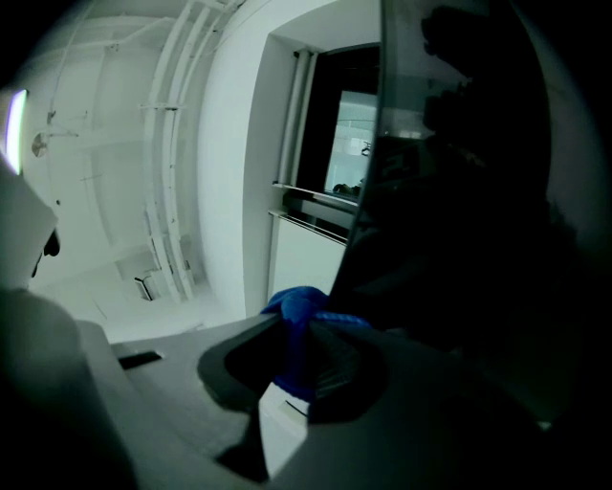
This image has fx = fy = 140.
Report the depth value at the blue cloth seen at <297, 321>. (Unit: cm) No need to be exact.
It's 10 centimetres away.

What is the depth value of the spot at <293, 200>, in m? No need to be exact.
About 0.72 metres from the camera.

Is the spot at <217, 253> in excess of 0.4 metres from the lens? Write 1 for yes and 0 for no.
1

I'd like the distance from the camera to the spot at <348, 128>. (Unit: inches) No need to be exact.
Approximately 21 inches.

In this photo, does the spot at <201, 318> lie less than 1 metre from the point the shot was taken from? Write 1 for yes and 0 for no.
0

